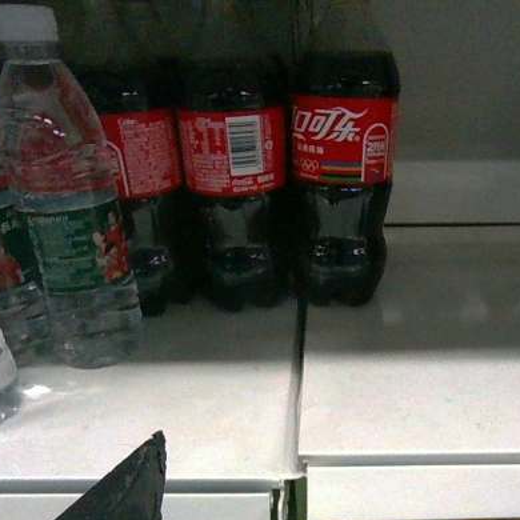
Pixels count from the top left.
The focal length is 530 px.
[request] Along the approach vector, what's the offset from the TCP to the bottle located at (55, 150), in cm? No need to be exact. Number only.
[reply] 24
[request] left or right of the gripper, the bottle located at (55, 150)?
[reply] left
